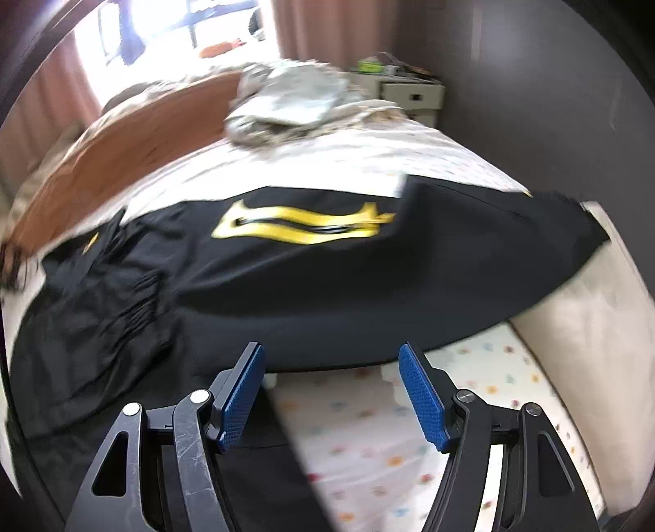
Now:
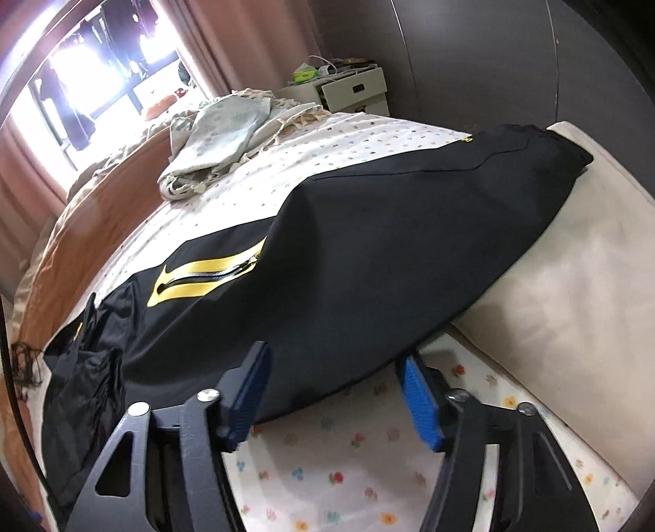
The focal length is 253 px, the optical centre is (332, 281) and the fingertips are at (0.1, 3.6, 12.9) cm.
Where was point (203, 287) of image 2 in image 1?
[300, 234]
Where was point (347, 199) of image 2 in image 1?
[463, 209]
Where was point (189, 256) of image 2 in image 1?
[279, 201]
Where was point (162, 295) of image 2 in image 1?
[241, 230]
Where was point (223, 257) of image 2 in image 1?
[320, 213]
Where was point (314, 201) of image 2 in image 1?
[434, 200]
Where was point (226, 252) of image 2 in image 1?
[323, 210]
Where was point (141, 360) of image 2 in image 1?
[212, 288]
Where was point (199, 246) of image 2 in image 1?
[291, 195]
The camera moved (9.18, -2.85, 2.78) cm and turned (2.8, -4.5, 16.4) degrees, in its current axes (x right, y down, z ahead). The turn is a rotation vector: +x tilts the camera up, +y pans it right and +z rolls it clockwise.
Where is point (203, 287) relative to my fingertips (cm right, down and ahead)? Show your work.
Same point in image 1: (300, 234)
Lens distortion: too large to triangulate
Depth ≈ 19.4 cm
Right of the camera ≈ -10.9 cm
Down from the camera ≈ 0.5 cm
Offset = (right, down, depth) - fingertips = (-10.9, 0.5, 19.4) - (0.1, 3.6, 12.9) = (-11.0, -3.1, 6.5) cm
Between the fingers? no
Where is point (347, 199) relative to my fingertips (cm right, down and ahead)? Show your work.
Same point in image 1: (463, 209)
Lens distortion: too large to triangulate
Depth ≈ 14.9 cm
Right of the camera ≈ 0.9 cm
Down from the camera ≈ -5.1 cm
Offset = (right, down, depth) - fingertips = (0.9, -5.1, 14.9) - (0.1, 3.6, 12.9) = (0.8, -8.7, 2.0) cm
Between the fingers? no
